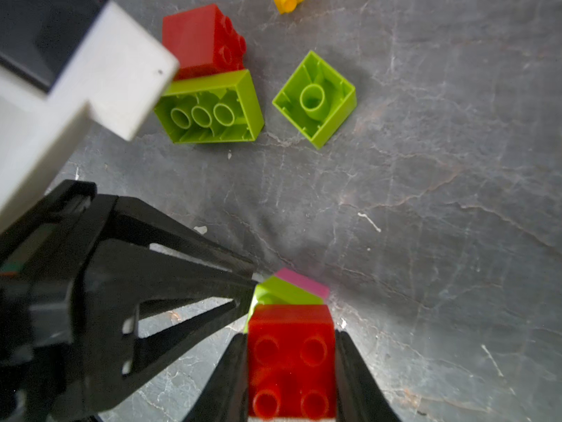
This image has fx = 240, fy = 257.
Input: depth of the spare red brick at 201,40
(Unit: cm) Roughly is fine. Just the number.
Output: 14
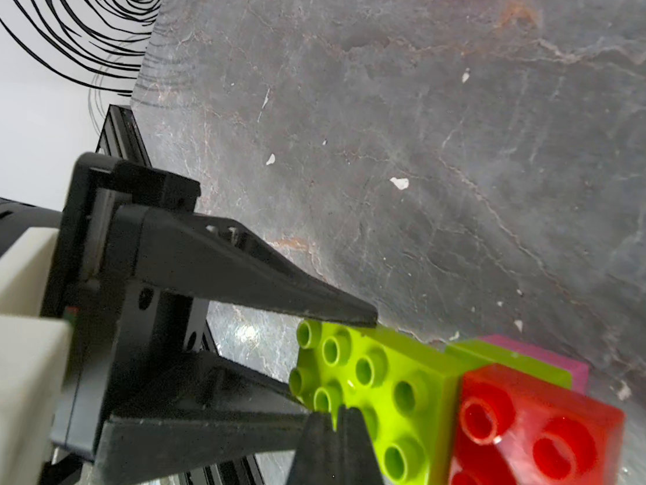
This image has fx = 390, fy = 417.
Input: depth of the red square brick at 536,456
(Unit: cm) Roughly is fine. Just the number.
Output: 9
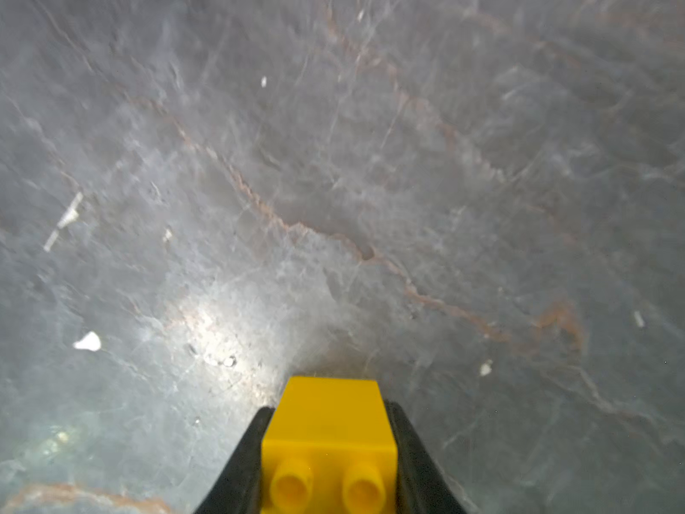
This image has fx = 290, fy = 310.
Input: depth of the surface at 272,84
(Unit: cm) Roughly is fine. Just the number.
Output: 10
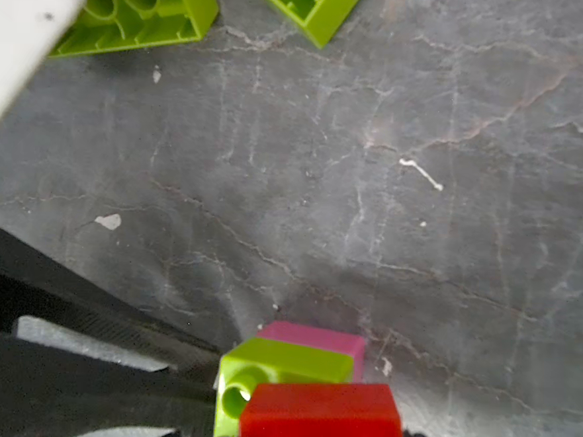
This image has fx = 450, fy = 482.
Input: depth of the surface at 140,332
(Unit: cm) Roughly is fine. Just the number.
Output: 14
